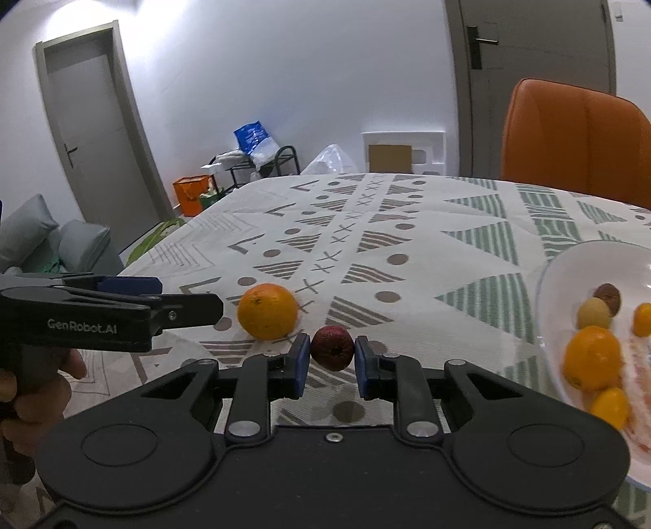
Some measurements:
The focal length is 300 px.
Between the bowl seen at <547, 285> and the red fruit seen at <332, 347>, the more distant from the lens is the bowl.
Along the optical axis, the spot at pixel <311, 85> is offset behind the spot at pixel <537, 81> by 106.0 centimetres.
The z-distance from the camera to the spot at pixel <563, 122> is 43.9 centimetres.
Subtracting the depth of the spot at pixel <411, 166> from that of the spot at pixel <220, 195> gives 55.5 centimetres.
